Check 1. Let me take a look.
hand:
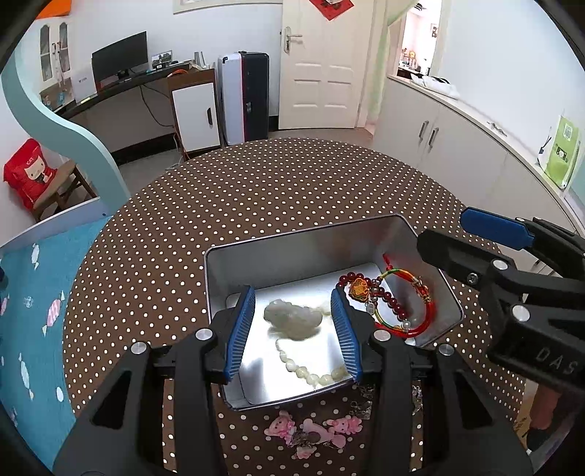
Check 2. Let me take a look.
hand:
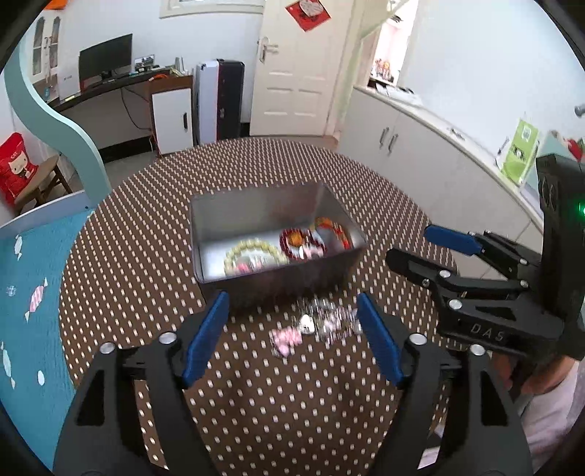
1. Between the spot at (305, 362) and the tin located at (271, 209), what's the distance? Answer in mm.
159
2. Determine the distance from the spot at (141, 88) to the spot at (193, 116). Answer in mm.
754
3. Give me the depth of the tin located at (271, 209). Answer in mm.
242
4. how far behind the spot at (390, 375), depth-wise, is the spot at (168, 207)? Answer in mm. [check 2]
208
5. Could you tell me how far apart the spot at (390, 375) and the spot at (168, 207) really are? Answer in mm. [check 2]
305
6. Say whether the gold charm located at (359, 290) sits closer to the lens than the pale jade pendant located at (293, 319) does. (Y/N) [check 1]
N
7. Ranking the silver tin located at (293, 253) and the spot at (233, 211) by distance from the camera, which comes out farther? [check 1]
spot at (233, 211)
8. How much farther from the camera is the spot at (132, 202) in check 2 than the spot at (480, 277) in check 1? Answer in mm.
202
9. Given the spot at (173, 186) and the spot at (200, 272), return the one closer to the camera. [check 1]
spot at (200, 272)
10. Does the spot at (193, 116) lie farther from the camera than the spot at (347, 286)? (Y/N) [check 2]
Y
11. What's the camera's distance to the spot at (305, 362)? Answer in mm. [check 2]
172
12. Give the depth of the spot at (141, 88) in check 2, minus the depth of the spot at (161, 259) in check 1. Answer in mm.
1085
